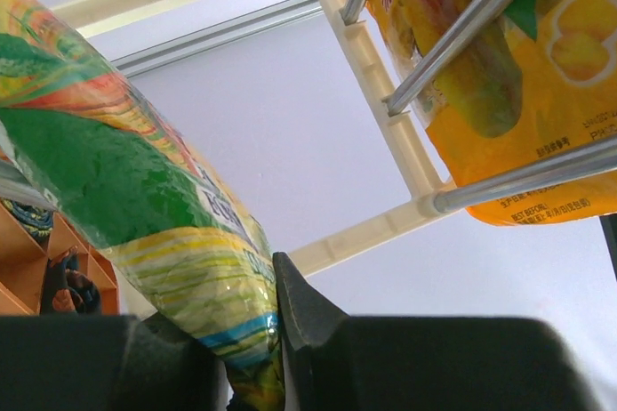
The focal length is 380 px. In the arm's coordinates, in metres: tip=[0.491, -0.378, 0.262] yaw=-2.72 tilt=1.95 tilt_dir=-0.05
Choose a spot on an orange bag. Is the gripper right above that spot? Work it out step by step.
Orange bag: at (523, 87)
Spot straight below the gripper: (254, 255)
Error right in the picture ≈ -0.014 m (as if seen from straight overhead; perspective puts the point's pixel right of the landing spot)
Error up in the picture ≈ -0.026 m (as if seen from straight overhead; perspective puts the point's pixel above the landing spot)
Picture right, in the arm's axes = (cos(yaw), sin(yaw)) = (cos(-2.72), sin(-2.72)) = (-0.912, -0.409)
Picture up, in the arm's axes = (-sin(yaw), cos(yaw)) = (0.409, -0.912)
Move = error right × picture right + error up × picture up = -0.014 × (-0.912, -0.409) + (-0.026) × (0.409, -0.912) = (0.002, 0.029) m
Goal = tip + move = (0.491, -0.378) + (0.002, 0.029) = (0.493, -0.349) m
Distance to move = √(0.002² + 0.029²) = 0.029 m
Lined up (within 0.02 m)? 0.029 ≥ 0.02, so no
